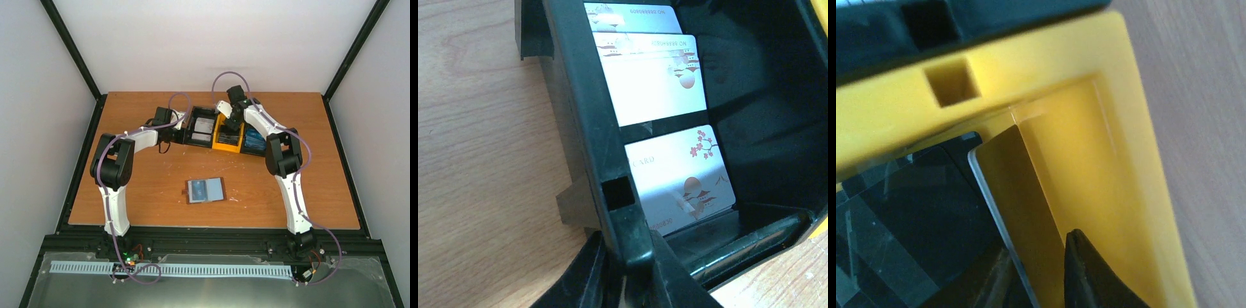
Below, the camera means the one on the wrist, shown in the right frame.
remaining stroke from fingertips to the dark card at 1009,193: 0.7 centimetres.
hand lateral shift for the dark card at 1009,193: 1.3 centimetres to the left.
